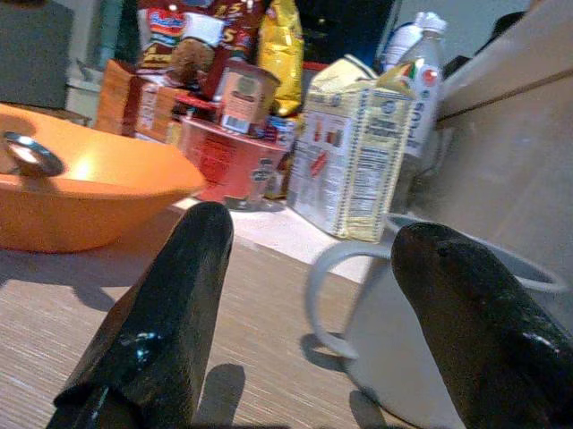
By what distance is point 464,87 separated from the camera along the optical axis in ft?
1.280

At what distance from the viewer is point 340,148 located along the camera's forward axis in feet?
1.358

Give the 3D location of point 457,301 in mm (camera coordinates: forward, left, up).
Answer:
(72, -35, -19)

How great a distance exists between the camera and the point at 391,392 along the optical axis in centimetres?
16.3

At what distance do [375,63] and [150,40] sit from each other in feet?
1.250

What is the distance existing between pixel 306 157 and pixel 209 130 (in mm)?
149

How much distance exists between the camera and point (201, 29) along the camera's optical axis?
20.05 inches

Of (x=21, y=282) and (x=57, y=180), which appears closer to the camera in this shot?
(x=57, y=180)

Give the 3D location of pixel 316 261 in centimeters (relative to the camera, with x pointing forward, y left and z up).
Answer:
(15.9, -1.4, -2.3)

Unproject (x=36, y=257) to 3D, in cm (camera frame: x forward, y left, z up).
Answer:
(19.7, 13.8, -2.7)

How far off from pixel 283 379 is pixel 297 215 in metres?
0.338

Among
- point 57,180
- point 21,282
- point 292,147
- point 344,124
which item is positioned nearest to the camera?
point 57,180

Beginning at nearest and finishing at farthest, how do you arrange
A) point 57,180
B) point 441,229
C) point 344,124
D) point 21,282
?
point 441,229, point 57,180, point 21,282, point 344,124

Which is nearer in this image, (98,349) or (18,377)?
(98,349)

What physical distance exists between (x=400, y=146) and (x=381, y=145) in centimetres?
2.4

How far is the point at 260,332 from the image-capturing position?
19.5 centimetres

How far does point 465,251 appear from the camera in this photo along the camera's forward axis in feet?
0.254

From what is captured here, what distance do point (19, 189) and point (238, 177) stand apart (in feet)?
0.891

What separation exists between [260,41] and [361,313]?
0.473 metres

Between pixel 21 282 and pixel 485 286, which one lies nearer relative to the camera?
pixel 485 286

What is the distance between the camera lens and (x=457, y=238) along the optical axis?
8.4cm

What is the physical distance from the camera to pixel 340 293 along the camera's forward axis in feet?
0.914

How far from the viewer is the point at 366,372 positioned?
172mm
